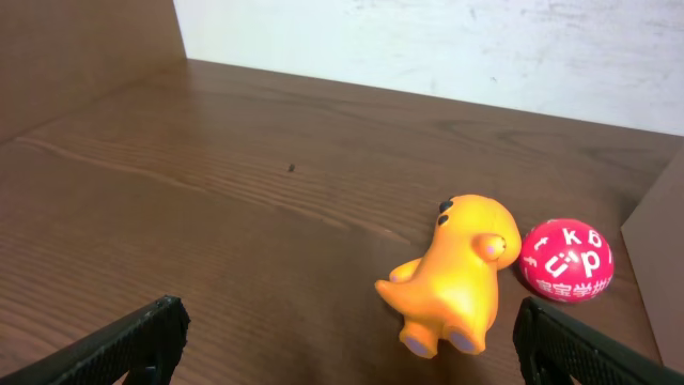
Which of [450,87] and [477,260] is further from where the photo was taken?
[450,87]

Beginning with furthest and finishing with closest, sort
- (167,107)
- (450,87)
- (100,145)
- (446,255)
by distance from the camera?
(450,87)
(167,107)
(100,145)
(446,255)

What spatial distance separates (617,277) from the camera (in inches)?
11.79

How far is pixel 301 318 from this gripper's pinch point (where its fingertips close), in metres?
0.178

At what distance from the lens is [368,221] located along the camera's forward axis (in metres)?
0.344

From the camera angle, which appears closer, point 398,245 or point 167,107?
point 398,245

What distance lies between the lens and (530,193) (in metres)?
0.391

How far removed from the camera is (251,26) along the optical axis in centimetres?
61.9

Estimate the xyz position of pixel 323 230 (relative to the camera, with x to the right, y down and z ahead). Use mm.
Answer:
(-21, 35, 333)

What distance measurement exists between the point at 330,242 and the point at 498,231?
0.143 meters

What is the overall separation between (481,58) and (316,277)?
17.10 inches

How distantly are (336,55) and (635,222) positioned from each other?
48.3cm

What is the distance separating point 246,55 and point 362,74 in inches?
9.06

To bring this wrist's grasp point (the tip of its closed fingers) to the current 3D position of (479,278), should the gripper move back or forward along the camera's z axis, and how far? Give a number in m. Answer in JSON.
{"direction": "forward", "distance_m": 0.123}

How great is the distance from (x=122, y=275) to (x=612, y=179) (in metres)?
0.533

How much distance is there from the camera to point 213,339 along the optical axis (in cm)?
24.4

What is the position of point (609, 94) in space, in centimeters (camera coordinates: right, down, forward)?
(38.9, -14.5, 50.5)

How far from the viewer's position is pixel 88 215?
1.100 ft

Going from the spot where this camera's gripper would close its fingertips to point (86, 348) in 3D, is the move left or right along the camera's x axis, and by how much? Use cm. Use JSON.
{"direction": "left", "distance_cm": 4.8}

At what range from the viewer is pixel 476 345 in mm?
198

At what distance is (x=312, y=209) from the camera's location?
356 millimetres

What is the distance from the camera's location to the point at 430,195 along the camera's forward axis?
0.380 metres

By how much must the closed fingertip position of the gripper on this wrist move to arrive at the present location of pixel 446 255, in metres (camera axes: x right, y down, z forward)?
(0.069, 0.008, 0.138)

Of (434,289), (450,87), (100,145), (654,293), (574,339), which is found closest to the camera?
(574,339)

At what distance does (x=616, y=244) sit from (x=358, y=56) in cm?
45.2

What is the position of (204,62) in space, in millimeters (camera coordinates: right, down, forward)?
(-278, -258, 682)

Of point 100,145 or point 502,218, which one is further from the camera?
point 100,145
